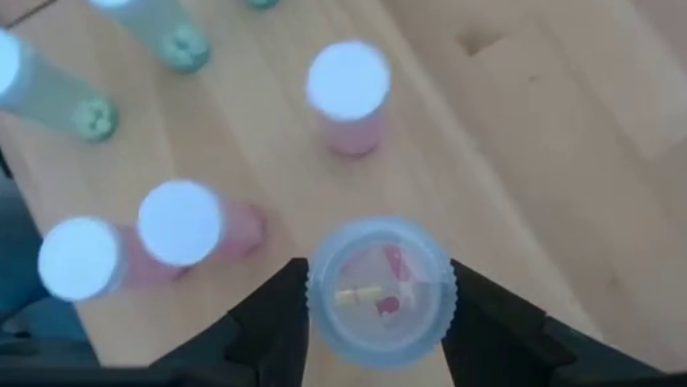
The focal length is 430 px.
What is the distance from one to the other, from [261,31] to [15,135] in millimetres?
134

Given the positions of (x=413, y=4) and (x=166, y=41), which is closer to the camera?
(x=166, y=41)

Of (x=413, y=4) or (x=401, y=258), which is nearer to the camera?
(x=401, y=258)

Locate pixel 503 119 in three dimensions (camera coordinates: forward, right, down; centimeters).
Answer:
(24.0, 8.9, -4.1)

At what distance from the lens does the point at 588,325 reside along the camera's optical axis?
181 mm

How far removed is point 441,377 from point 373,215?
0.245 ft

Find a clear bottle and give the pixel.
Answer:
[381,292]

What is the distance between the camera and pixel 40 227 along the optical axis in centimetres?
20.2

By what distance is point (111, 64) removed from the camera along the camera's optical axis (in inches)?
8.35

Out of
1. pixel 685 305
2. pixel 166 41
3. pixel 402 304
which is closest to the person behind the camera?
pixel 402 304

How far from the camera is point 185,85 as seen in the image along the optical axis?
20.7 centimetres

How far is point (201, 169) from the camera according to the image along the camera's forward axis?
0.201 meters

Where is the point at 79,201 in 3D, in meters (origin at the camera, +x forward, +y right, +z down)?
(0.202, -0.126, 0.004)

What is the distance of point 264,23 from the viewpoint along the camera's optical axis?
209 millimetres

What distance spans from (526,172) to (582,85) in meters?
0.058

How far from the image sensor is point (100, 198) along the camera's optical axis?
7.95 inches

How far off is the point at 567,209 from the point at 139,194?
22.0 cm

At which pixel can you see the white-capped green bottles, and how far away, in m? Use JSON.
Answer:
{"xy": [49, 90], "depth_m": 0.163}

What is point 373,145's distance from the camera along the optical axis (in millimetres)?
190
